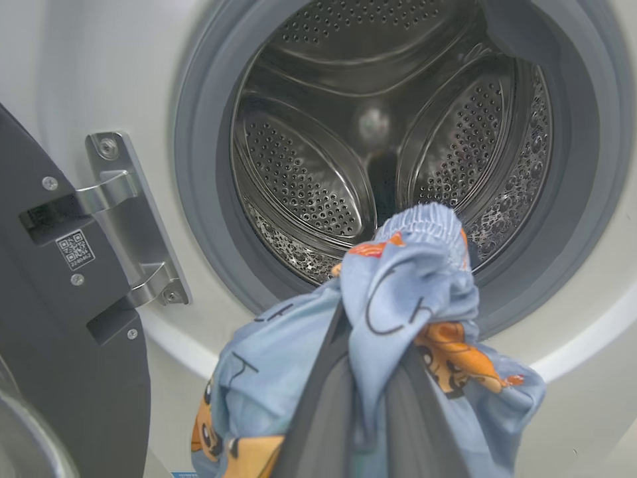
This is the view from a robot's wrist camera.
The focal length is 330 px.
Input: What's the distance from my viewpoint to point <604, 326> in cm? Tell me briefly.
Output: Close to 27.3 cm.
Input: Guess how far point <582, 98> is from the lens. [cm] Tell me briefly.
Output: Around 20.9 cm.
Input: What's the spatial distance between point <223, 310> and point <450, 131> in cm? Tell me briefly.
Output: Estimated: 46.2 cm.
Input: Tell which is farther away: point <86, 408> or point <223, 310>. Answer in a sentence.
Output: Point <223, 310> is deeper.
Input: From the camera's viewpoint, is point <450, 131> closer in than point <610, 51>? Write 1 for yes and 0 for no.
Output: 0
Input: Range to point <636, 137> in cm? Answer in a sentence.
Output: The camera is 20.2 cm from point <636, 137>.
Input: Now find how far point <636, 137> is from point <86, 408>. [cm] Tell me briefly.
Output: About 41.5 cm apart.
